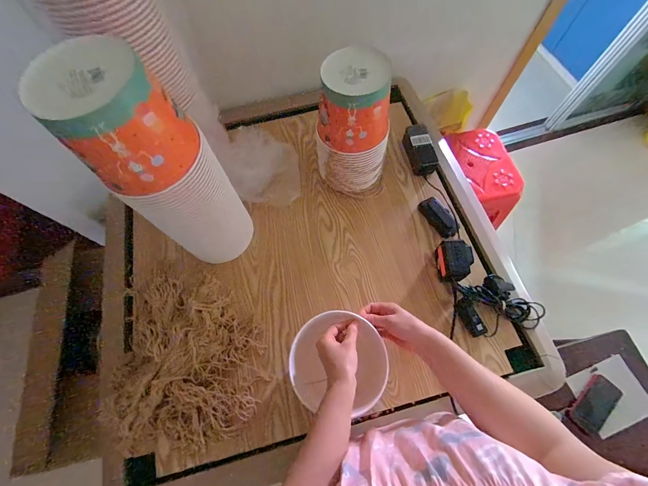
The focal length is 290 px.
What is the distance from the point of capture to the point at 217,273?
660mm

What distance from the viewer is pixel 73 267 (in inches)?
23.46

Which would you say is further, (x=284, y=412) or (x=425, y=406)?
(x=425, y=406)

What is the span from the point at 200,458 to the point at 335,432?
29.7cm

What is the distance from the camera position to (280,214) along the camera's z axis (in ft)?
2.379

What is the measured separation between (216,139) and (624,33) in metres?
1.932

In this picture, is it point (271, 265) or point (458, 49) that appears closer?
point (271, 265)

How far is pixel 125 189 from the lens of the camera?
40.5 centimetres

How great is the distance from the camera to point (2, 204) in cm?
49.6

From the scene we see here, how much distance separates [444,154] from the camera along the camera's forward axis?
76.8 centimetres

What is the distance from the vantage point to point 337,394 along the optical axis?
1.399ft

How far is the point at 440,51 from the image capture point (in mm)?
1203

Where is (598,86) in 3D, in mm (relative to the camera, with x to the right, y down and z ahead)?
(1354, -772, 1432)

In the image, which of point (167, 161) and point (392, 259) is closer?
point (167, 161)

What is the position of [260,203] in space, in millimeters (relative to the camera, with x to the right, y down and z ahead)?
(-158, -99, 724)

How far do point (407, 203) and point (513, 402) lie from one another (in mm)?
458

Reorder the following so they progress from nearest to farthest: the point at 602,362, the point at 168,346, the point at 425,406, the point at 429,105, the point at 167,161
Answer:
the point at 167,161, the point at 168,346, the point at 425,406, the point at 602,362, the point at 429,105

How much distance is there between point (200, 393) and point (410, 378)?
402 millimetres

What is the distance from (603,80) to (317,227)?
1.733 m

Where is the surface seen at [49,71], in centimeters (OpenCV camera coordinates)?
(-30.3, -19.0, 32.1)

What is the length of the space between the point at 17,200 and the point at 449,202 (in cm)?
89.4

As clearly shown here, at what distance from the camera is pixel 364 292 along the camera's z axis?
0.641 m

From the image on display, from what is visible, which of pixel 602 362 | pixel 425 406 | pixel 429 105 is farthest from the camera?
pixel 429 105
